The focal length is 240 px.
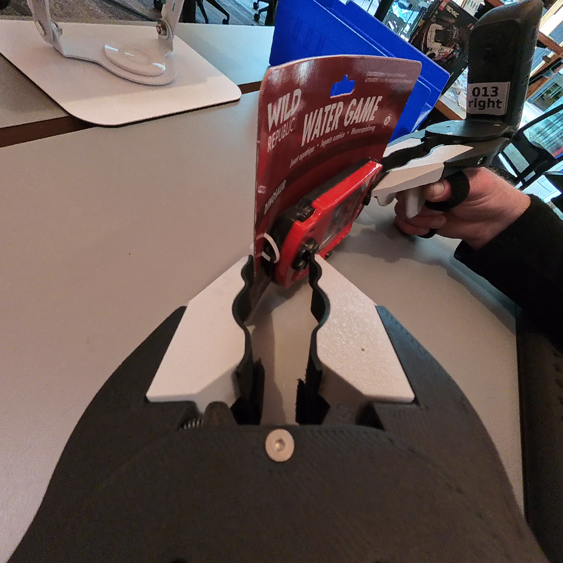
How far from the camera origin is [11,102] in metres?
0.203

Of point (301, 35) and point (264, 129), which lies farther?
point (301, 35)

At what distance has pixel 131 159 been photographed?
0.219 metres

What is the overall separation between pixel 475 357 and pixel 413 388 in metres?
0.269

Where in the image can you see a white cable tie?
[269, 248]

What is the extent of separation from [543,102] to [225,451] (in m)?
5.675

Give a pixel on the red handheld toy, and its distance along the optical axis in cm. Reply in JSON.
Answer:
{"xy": [322, 219], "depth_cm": 14.9}

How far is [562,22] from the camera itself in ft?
10.195

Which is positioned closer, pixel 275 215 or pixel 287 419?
pixel 275 215

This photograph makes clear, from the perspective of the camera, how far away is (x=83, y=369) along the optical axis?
0.447 feet

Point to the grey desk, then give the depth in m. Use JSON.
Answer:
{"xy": [122, 213], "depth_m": 0.191}

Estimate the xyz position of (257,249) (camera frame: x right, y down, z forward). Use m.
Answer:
(-0.014, -0.018, 0.135)

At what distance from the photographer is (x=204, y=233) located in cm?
21.0

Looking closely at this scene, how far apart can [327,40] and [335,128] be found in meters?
0.353

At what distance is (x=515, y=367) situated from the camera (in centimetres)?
27.5

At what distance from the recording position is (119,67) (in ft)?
0.861

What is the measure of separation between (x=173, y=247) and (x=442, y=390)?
19.3 centimetres

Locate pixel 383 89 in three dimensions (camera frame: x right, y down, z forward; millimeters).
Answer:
(67, -126, 154)

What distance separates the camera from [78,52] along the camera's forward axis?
252 mm

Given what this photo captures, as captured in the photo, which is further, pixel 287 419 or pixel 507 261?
pixel 507 261

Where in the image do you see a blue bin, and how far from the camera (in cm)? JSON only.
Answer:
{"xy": [320, 39], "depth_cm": 36.5}
